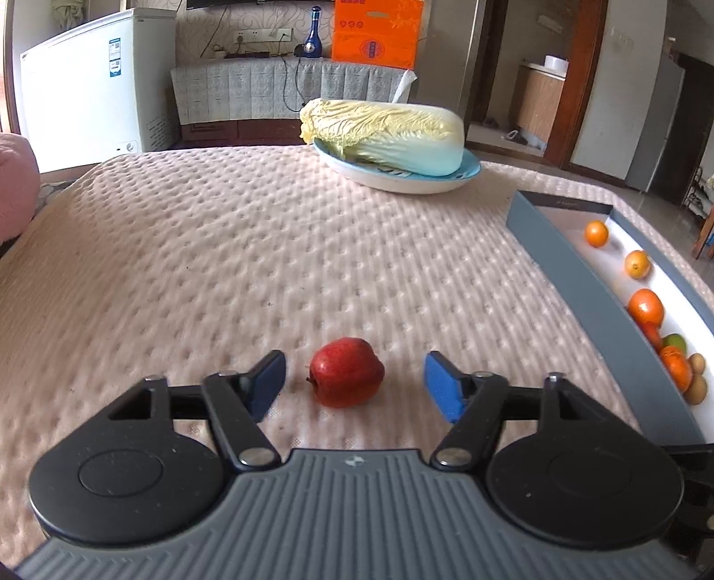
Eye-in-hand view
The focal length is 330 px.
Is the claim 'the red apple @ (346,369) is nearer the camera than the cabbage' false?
no
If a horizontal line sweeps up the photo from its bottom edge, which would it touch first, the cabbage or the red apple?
the red apple
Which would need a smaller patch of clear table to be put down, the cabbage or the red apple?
the red apple
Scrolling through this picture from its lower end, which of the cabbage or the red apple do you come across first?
the red apple
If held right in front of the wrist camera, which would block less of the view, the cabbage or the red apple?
the red apple
